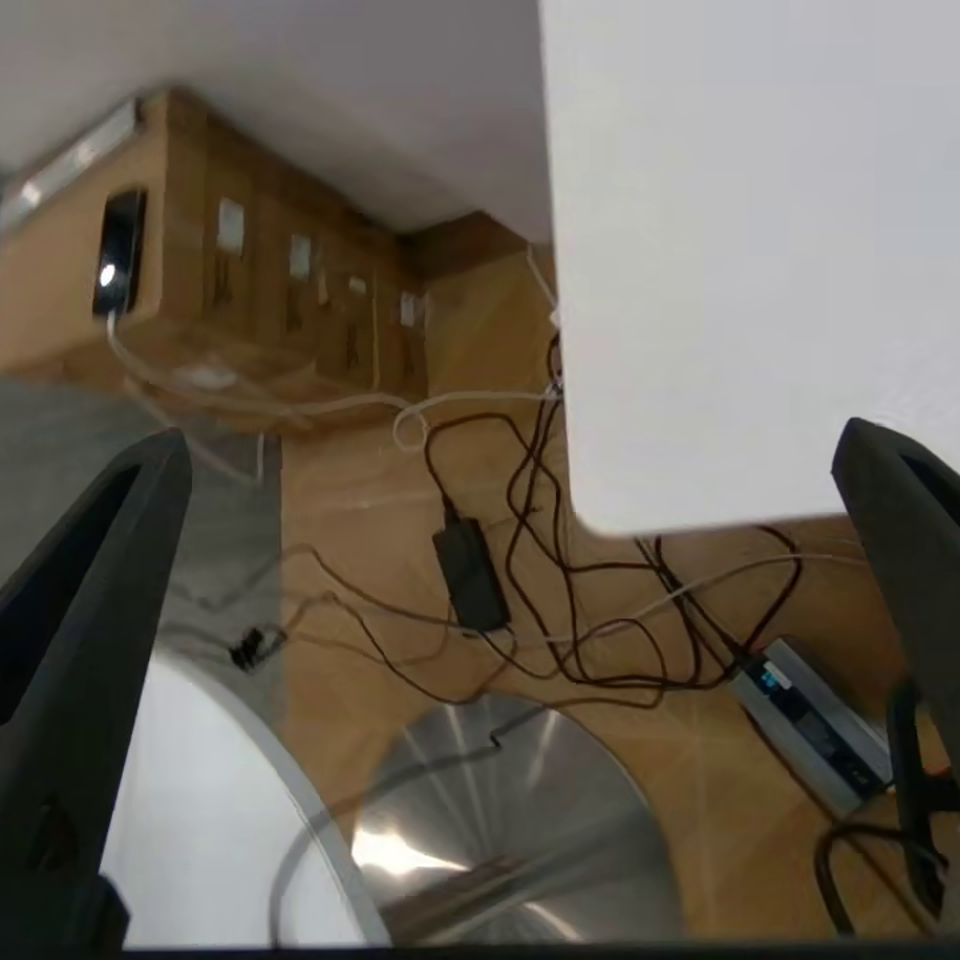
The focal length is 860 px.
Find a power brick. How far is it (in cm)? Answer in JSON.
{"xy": [468, 574], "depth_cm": 143.9}
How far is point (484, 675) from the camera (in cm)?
142.5
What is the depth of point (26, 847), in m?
0.07
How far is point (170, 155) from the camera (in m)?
1.07
